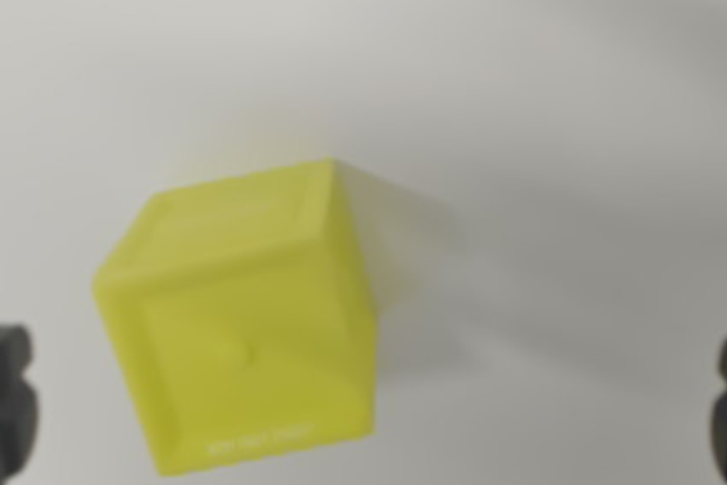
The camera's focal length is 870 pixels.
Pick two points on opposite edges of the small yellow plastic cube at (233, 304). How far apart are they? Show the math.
Real size ≈ 7.2 cm
Edge pixels: (209, 185), (265, 454)
Size in the image = √((265 - 209)² + (454 - 185)²) = 275 px
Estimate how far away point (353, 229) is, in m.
0.247
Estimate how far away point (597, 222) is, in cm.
24.9
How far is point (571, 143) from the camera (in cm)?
24.3
